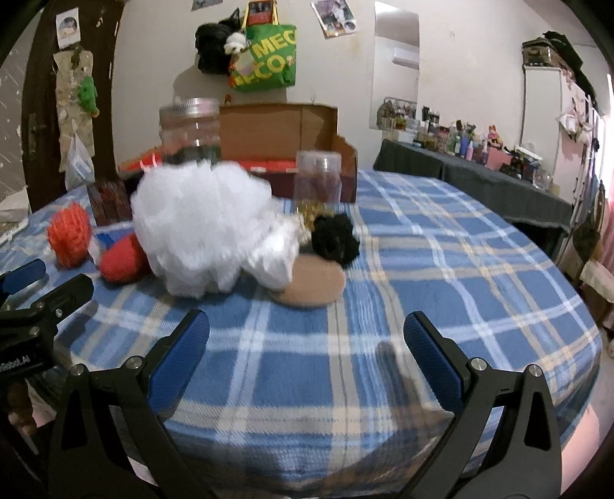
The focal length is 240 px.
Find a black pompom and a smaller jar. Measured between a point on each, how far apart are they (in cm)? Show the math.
Black pompom: at (335, 239), depth ≈ 17.2 cm
Smaller jar: at (317, 182), depth ≈ 19.7 cm
Difference in the image plane ≈ 5.0 cm
Depth difference = 19.7 - 17.2 = 2.5 cm
Distance = sqrt(difference in the image plane^2 + depth difference^2) = sqrt(5.0^2 + 2.5^2) = 5.6 cm
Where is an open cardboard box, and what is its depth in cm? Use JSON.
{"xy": [284, 131], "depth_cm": 49.1}
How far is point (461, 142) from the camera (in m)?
1.089
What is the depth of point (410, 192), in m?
0.389
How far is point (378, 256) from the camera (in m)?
0.199
